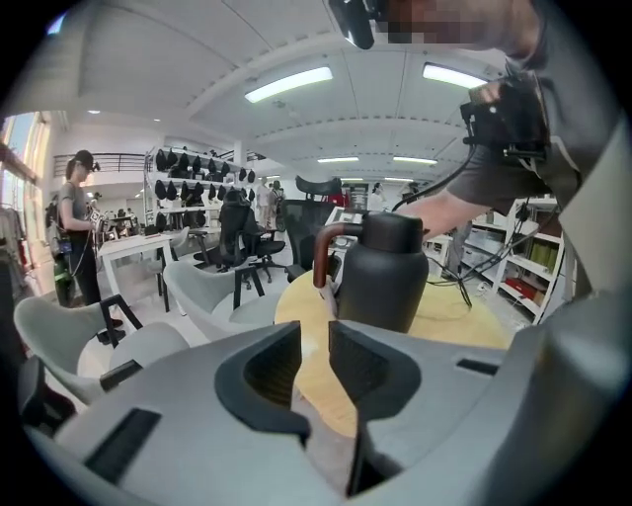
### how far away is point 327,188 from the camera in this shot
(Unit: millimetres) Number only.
1058

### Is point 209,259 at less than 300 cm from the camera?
yes

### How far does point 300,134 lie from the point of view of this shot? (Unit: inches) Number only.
115.4

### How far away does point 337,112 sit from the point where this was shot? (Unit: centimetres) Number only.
224.6

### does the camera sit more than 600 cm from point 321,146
no

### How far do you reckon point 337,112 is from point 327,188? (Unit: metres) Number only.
2.484

